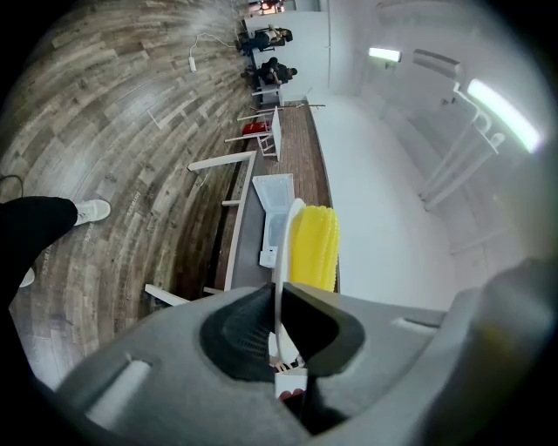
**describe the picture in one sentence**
A sideways fisheye view from a gripper holding something with a bumpy yellow part, in a white-walled room with a wood-look floor, tables and a few people.

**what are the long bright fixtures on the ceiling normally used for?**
lighting the room

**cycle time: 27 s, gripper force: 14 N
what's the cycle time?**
27 s

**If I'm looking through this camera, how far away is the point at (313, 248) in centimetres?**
About 12.8 cm.

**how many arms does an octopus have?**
eight

